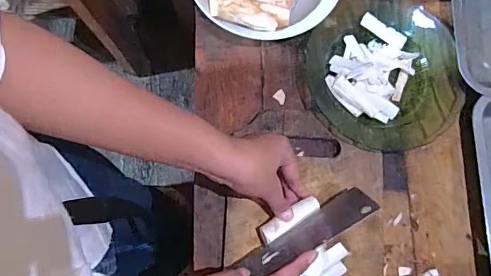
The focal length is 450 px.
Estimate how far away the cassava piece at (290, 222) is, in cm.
48.7
